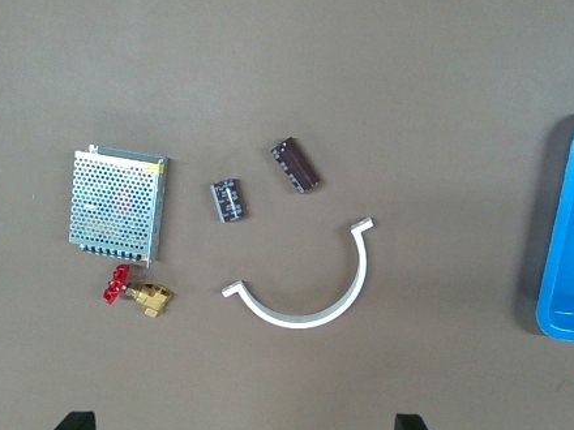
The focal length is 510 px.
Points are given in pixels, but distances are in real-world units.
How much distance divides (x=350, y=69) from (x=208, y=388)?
0.437 meters

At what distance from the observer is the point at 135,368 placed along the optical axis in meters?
0.653

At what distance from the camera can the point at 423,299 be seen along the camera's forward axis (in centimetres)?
62.3

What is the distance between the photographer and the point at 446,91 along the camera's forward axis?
0.585 metres

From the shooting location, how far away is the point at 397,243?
2.014 feet

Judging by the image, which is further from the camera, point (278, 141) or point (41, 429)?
point (41, 429)

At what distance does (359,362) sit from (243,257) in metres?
0.202

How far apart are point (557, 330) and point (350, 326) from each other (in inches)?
9.54

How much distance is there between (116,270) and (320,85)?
0.328 metres

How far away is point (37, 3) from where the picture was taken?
58.9cm

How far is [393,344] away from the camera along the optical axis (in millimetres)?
634

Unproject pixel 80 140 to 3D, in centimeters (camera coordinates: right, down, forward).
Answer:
(-24.9, -9.0, 61.0)

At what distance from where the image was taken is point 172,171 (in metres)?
0.612

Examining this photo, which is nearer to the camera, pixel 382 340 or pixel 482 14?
pixel 482 14

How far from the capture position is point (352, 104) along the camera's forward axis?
0.592 m

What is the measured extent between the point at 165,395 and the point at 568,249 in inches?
21.24

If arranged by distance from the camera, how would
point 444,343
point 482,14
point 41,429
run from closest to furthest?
point 482,14
point 444,343
point 41,429

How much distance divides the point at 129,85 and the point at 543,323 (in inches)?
22.04

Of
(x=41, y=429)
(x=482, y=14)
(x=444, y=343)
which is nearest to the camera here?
(x=482, y=14)

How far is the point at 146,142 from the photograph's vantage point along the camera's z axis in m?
0.608

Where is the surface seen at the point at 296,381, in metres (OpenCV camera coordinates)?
(0.013, 0.217, 0.646)

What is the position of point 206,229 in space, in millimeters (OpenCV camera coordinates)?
(-99, 19, 621)

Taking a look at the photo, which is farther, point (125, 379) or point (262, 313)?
point (125, 379)
